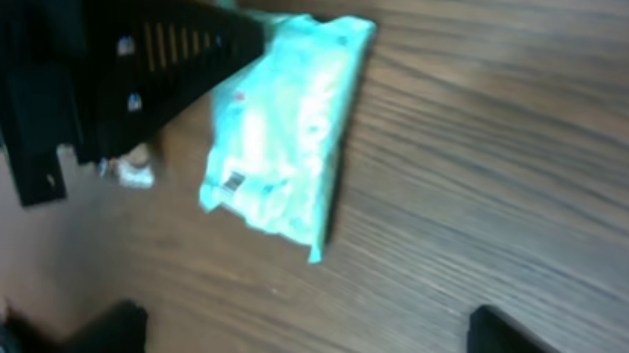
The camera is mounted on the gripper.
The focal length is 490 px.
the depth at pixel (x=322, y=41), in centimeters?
The depth is 21.3cm.
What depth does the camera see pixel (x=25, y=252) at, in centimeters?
About 47.8cm from the camera.
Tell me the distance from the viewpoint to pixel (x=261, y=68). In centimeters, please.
It's roughly 22.8cm from the lens.
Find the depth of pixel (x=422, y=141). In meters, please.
Approximately 0.223m.
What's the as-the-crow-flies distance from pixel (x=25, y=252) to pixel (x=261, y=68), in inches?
Straight line: 14.8in.
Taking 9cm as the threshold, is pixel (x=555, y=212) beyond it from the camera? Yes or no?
Yes
